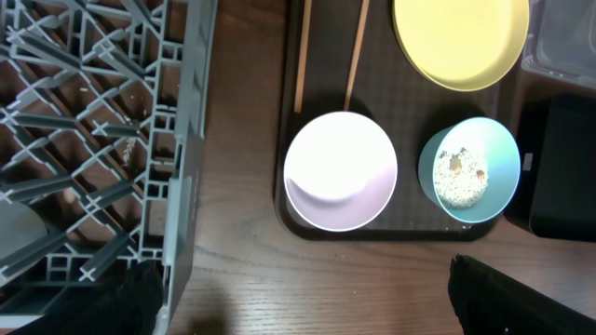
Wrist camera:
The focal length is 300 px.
1. What is the distance between the camera and the thin wooden chopstick seen at (355, 55) (inches)?
13.4
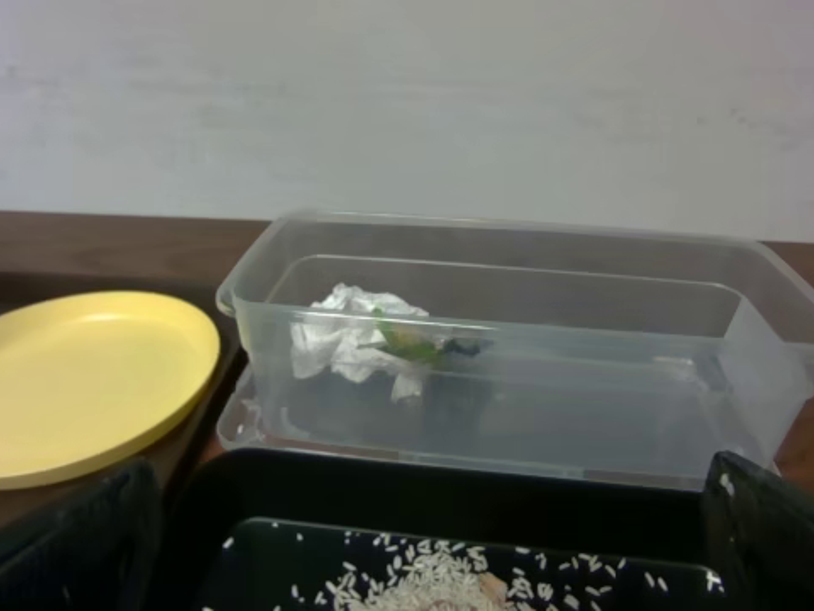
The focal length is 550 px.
2. What is the distance between the camera and the round yellow plate seen at (65, 382) (inches)?
14.2
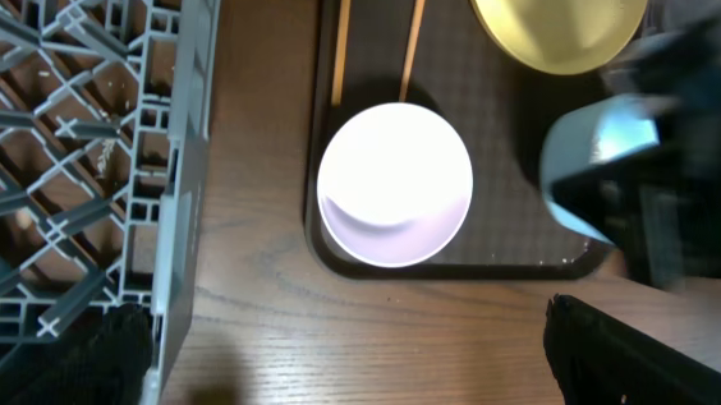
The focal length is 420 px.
3. What is the distance between the camera and the grey dish rack seen at (44, 21) (inches)?
10.6
